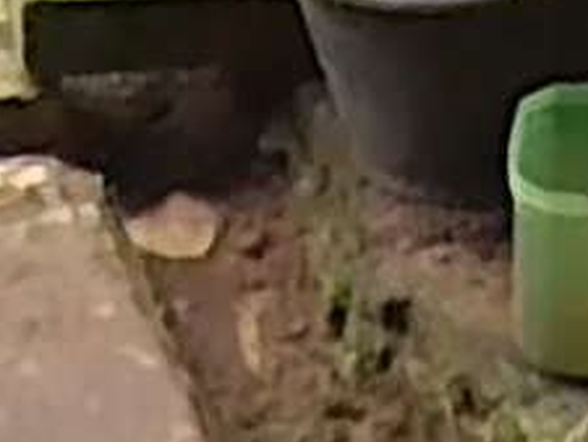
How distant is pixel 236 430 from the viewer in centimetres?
155.4

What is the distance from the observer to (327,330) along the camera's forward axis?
158.2cm

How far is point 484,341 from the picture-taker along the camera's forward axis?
1.42 meters

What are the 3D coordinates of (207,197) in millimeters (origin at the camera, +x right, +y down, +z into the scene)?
(-79, -21, 1815)

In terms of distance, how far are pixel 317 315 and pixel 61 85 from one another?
1.057 ft

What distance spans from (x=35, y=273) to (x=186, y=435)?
222 millimetres

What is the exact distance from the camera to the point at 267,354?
160.1 centimetres

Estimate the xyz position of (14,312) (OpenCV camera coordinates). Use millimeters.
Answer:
(-201, 66, 1419)

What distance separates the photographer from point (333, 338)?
157.2cm

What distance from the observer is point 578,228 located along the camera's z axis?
1331mm

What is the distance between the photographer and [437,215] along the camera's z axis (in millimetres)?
1558

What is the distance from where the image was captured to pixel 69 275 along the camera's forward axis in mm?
1452

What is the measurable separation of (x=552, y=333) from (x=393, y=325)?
0.19 metres

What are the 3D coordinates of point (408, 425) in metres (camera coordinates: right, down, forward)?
(0.089, 0.158, 1.524)

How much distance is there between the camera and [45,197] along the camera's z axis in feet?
5.14
